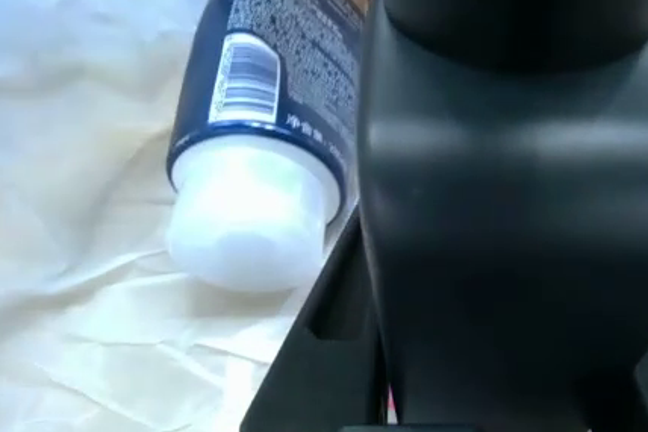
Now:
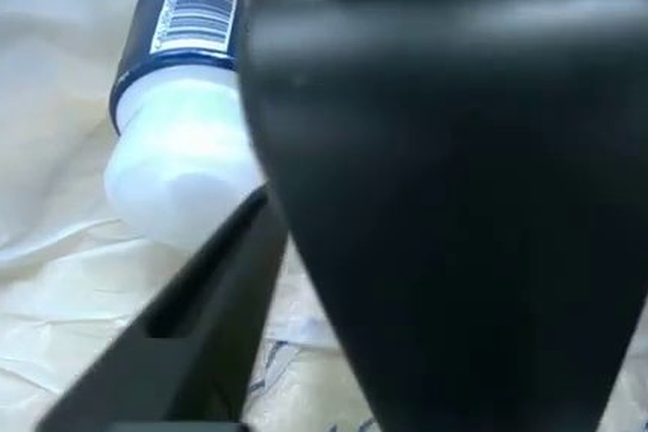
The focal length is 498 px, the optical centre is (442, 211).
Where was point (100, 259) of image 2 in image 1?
[146, 288]
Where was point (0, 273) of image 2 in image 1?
[59, 297]
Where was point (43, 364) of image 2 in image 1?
[98, 382]
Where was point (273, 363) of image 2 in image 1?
hidden
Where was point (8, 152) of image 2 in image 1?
[67, 188]
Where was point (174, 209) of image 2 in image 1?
[219, 256]
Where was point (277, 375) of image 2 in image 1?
hidden
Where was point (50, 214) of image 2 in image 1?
[100, 243]
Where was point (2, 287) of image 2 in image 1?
[61, 310]
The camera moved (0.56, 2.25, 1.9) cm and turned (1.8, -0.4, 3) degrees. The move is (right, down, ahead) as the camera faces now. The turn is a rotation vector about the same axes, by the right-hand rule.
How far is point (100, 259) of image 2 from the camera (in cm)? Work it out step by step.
In image 1: (146, 288)
Lens distortion: small
Without the rotation = (146, 288) rotated by (-1.8, 0.4, -3) degrees = (154, 319)
Disparity in y = 319 - 259 = 60 px
Pixels from centre = 319 - 211 = 108 px
Depth = (focal length * move down - pixels from centre * move ahead) / disparity = (498 * 2.25 - 108 * 1.9) / 60 = (1120.5 - 205.2) / 60 = 915.3 / 60 = 15.3 cm
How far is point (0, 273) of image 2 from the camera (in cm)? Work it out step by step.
In image 1: (59, 297)
Lens distortion: small
Without the rotation = (59, 297) rotated by (-1.8, 0.4, -3) degrees = (67, 333)
Disparity in x = 67 - 0 = 67 px
Pixels from centre = 67 - 442 = -375 px
Depth = (focal length * move right - pixels from centre * move ahead) / disparity = (498 * 0.56 - (-375) * 1.9) / 67 = (278.88 - (-712.5)) / 67 = 991.38 / 67 = 14.8 cm
